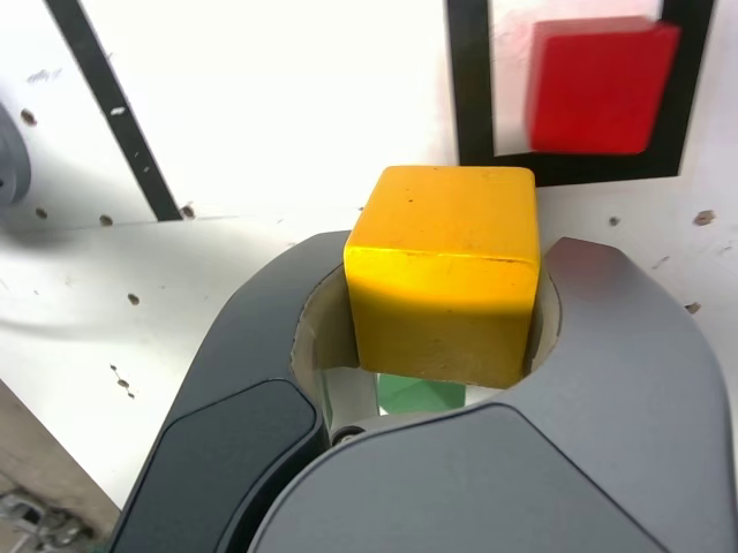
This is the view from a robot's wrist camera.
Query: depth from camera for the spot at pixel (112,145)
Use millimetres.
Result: It's 259 millimetres away.
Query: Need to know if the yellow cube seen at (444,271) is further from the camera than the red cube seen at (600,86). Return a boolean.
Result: False
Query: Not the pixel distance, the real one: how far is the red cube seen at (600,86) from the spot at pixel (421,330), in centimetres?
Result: I get 11.4 centimetres.
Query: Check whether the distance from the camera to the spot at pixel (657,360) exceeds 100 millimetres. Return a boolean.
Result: False
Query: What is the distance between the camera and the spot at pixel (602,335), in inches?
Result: Roughly 2.9 inches.
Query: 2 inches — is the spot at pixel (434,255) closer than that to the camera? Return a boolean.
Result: False
